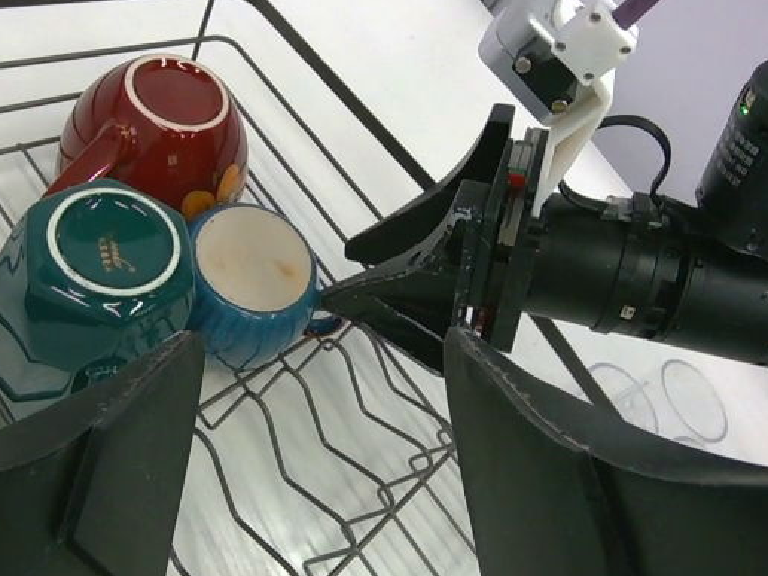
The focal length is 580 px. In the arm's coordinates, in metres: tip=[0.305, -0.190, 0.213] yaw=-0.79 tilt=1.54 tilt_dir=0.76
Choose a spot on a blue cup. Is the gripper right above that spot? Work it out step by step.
Blue cup: pixel (258, 292)
Where the gripper would land: (160, 526)
Error right in the image ≈ 0.014 m
Error up in the image ≈ 0.091 m
Image right, in the arm's axes = (cos(yaw), sin(yaw)) = (cos(-0.79), sin(-0.79)) = (0.704, -0.710)
Image up, in the arm's axes = (-sin(yaw), cos(yaw)) = (0.710, 0.704)
Move = error right × image right + error up × image up = 0.014 × (0.704, -0.710) + 0.091 × (0.710, 0.704) = (0.074, 0.054) m
Goal = tip + move = (0.305, -0.190) + (0.074, 0.054) = (0.379, -0.136) m
Length of the move = √(0.074² + 0.054²) = 0.092 m
Lined up (within 0.02 m)? 0.092 ≥ 0.02, so no
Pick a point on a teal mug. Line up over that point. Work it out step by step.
Teal mug: pixel (93, 276)
Where the gripper would land: (160, 526)
Error right in the image ≈ -0.060 m
Error up in the image ≈ 0.044 m
Image right, in the arm's axes = (cos(yaw), sin(yaw)) = (cos(-0.79), sin(-0.79)) = (0.704, -0.710)
Image up, in the arm's axes = (-sin(yaw), cos(yaw)) = (0.710, 0.704)
Move = error right × image right + error up × image up = -0.060 × (0.704, -0.710) + 0.044 × (0.710, 0.704) = (-0.011, 0.074) m
Goal = tip + move = (0.305, -0.190) + (-0.011, 0.074) = (0.294, -0.116) m
Length of the move = √((-0.011)² + 0.074²) = 0.075 m
Lined up before the move (within 0.02 m)? 0.075 ≥ 0.02, so no
